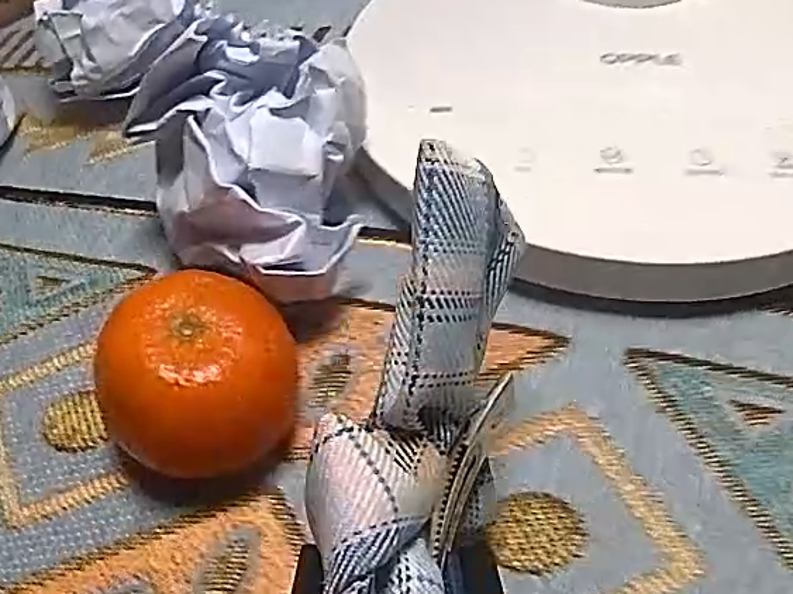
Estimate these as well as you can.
### If the robot turned its wrist camera as little as possible so that the orange @ (199, 373) ended up dead centre, would it turn left or right?
left

### Sliding the camera sideways to centre the orange @ (199, 373), which way should it move, right or left?
left

